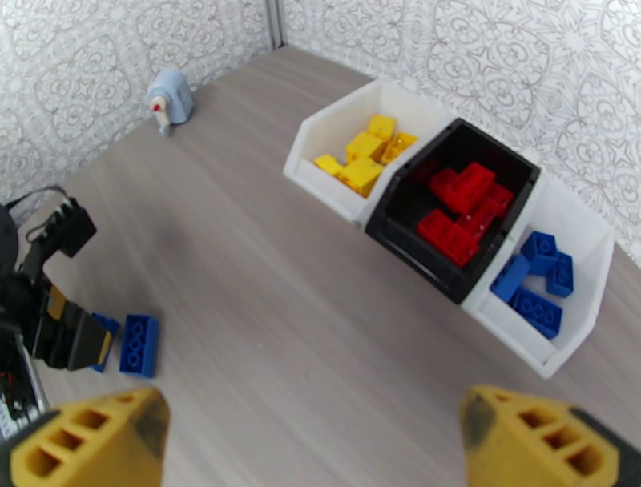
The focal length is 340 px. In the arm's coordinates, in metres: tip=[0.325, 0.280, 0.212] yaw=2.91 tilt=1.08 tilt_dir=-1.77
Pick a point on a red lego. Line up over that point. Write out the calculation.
Red lego: pixel (435, 229)
Where the gripper would land: (336, 433)
Gap right in the picture ≈ 0.110 m
Gap up in the picture ≈ 0.192 m
Picture right, in the arm's axes = (cos(yaw), sin(yaw)) = (cos(2.91), sin(2.91)) = (-0.973, 0.230)
Picture up, in the arm's axes = (-sin(yaw), cos(yaw)) = (-0.230, -0.973)
Move = gap right · picture right + gap up · picture up = 0.110 · (-0.973, 0.230) + 0.192 · (-0.230, -0.973) = (-0.151, -0.162) m
Target = tip + move = (0.325, 0.280) + (-0.151, -0.162) = (0.174, 0.118) m
Distance to move = √((-0.151)² + (-0.162)²) = 0.221 m
Lined up already (within 0.02 m)? 0.221 ≥ 0.02, so no
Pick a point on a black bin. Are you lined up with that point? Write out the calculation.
Black bin: pixel (461, 144)
Where the gripper would land: (336, 433)
Gap right in the picture ≈ 0.163 m
Gap up in the picture ≈ 0.292 m
Picture right, in the arm's axes = (cos(yaw), sin(yaw)) = (cos(2.91), sin(2.91)) = (-0.973, 0.230)
Picture up, in the arm's axes = (-sin(yaw), cos(yaw)) = (-0.230, -0.973)
Move = gap right · picture right + gap up · picture up = 0.163 · (-0.973, 0.230) + 0.292 · (-0.230, -0.973) = (-0.226, -0.247) m
Target = tip + move = (0.325, 0.280) + (-0.226, -0.247) = (0.099, 0.033) m
Distance to move = √((-0.226)² + (-0.247)²) = 0.335 m
Lined up (within 0.02 m)? 0.335 ≥ 0.02, so no
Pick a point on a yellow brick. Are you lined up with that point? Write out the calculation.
Yellow brick: pixel (364, 146)
Where the gripper would land: (336, 433)
Gap right in the picture ≈ 0.045 m
Gap up in the picture ≈ 0.311 m
Picture right, in the arm's axes = (cos(yaw), sin(yaw)) = (cos(2.91), sin(2.91)) = (-0.973, 0.230)
Picture up, in the arm's axes = (-sin(yaw), cos(yaw)) = (-0.230, -0.973)
Move = gap right · picture right + gap up · picture up = 0.045 · (-0.973, 0.230) + 0.311 · (-0.230, -0.973) = (-0.115, -0.292) m
Target = tip + move = (0.325, 0.280) + (-0.115, -0.292) = (0.210, -0.012) m
Distance to move = √((-0.115)² + (-0.292)²) = 0.314 m
Lined up (within 0.02 m)? 0.314 ≥ 0.02, so no
